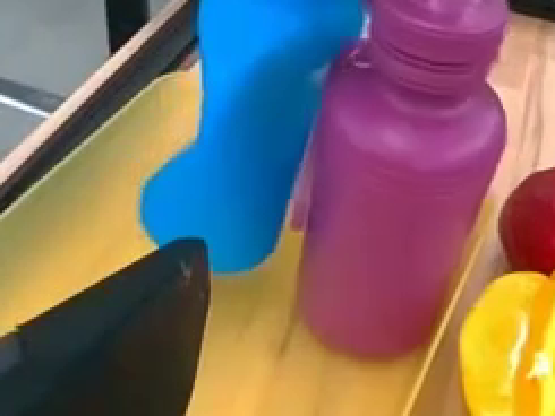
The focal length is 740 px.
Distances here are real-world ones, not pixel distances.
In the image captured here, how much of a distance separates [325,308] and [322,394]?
0.038 m

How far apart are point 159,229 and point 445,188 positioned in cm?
13.0

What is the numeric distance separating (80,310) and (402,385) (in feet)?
0.921

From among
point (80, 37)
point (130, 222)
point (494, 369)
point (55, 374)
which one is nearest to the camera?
point (55, 374)

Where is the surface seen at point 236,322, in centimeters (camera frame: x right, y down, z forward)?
(-1.8, 5.4, 36.4)

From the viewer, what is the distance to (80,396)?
0.234 ft

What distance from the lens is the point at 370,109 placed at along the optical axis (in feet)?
0.871

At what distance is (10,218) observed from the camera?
1.101 feet

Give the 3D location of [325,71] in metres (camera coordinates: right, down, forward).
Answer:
(0.019, -0.054, 0.287)

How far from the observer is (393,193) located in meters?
0.274

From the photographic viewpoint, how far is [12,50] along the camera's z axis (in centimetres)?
189.0

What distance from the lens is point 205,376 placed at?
0.344 m

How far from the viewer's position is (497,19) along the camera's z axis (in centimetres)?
23.8

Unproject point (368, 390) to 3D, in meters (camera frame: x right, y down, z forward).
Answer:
(0.042, 0.083, 0.341)

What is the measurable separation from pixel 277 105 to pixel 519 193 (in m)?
0.151

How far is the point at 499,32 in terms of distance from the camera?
23.9cm

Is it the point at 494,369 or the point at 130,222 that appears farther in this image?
the point at 130,222

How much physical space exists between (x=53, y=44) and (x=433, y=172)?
1810 mm

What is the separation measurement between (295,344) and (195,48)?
248mm

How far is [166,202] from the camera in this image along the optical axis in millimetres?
324

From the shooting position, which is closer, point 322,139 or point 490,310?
point 322,139

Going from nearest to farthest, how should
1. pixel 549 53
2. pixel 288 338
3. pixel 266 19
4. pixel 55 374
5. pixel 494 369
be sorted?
pixel 55 374
pixel 266 19
pixel 494 369
pixel 288 338
pixel 549 53

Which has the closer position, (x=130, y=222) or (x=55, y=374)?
(x=55, y=374)
